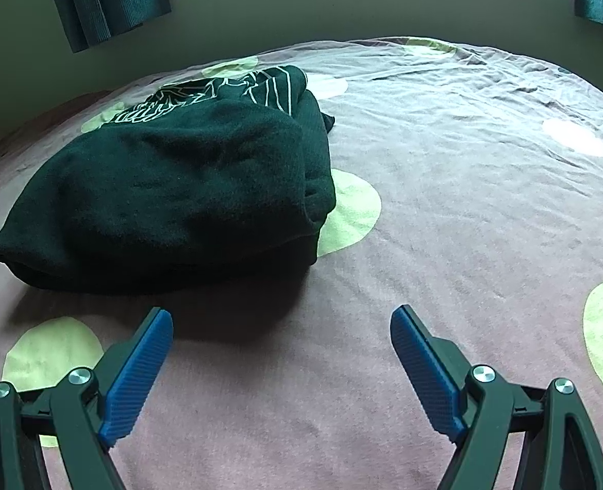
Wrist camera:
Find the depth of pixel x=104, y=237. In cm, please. 16.0 centimeters
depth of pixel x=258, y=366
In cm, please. 15.8 centimeters
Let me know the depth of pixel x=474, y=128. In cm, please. 29.3 centimeters
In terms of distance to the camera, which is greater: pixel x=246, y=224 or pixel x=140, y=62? pixel x=140, y=62
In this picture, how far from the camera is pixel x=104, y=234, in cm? 16.0 centimeters
